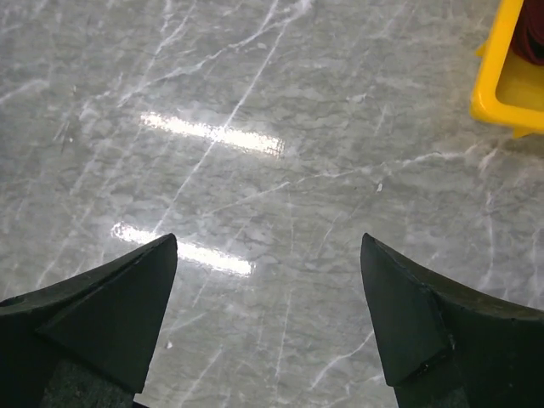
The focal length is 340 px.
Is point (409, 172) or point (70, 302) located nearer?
point (70, 302)

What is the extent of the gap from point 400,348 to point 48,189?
404 millimetres

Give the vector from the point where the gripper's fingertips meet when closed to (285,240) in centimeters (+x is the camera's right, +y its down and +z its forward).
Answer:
(1.1, 1.8, 17.0)

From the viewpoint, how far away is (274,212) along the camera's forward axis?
0.321 m

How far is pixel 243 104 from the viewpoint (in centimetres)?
32.5

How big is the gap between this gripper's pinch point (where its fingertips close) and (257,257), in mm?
179

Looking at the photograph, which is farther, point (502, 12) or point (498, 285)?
point (498, 285)

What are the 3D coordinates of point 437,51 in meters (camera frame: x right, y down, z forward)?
(0.139, -0.133, 0.291)

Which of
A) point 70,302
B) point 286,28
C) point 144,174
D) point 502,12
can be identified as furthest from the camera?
point 144,174

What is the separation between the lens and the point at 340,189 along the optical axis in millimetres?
308

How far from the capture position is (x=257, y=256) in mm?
324

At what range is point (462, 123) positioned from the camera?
11.32 inches

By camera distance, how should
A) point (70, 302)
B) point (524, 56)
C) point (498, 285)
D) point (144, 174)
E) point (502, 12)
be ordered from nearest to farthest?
point (70, 302) → point (502, 12) → point (524, 56) → point (498, 285) → point (144, 174)

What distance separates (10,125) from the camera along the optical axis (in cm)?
37.9

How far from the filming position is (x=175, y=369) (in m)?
0.343

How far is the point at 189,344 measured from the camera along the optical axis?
339 millimetres

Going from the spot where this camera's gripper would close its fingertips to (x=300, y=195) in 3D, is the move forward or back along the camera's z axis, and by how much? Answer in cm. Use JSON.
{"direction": "forward", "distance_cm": 16.6}

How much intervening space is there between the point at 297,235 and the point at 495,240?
17.1cm

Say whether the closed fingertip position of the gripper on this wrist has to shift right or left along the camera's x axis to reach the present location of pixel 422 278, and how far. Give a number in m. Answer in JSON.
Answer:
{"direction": "right", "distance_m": 0.046}

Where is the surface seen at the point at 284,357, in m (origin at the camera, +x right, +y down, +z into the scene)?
(0.005, 0.149, 0.320)

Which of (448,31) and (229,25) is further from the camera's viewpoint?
(229,25)

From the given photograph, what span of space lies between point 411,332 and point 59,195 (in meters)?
0.396

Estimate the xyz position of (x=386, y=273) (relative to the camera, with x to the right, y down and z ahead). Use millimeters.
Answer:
(36, 24, 113)

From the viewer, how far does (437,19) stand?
0.953 feet

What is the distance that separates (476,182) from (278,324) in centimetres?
22.1

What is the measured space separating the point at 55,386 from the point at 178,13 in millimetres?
357

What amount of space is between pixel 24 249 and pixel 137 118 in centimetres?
20.3
